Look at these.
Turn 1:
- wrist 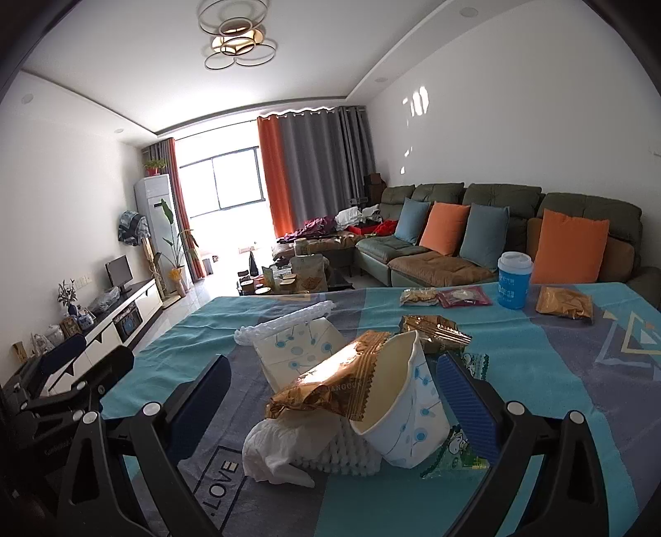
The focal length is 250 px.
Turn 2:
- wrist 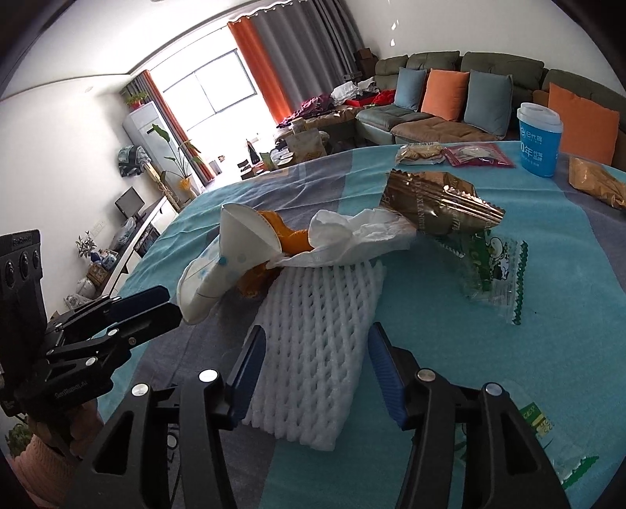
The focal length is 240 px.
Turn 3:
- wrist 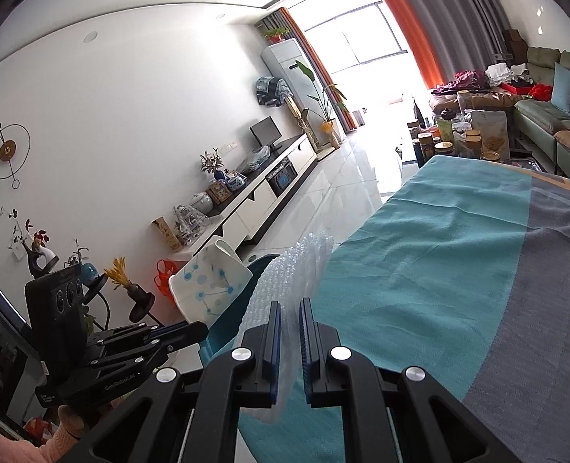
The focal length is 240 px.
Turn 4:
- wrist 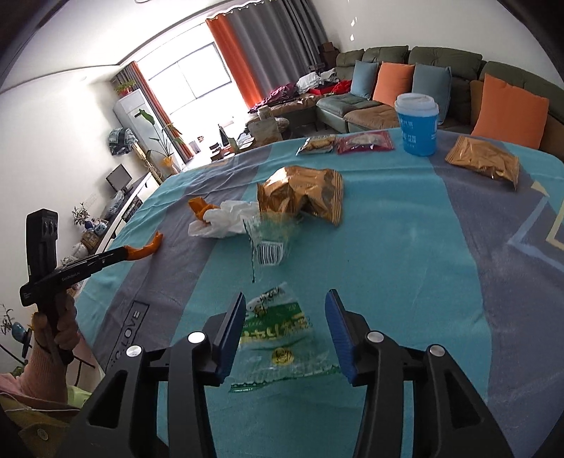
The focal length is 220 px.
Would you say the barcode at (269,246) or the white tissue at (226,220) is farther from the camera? The white tissue
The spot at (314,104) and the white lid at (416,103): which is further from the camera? The spot at (314,104)
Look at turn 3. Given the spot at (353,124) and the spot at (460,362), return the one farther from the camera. The spot at (353,124)
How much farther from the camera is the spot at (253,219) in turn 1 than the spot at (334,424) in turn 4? 3958 mm
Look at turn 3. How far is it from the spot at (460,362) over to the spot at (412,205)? 198 mm
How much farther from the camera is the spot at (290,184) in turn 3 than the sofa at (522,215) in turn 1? 1215 mm
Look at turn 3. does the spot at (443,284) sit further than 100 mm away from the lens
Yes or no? Yes
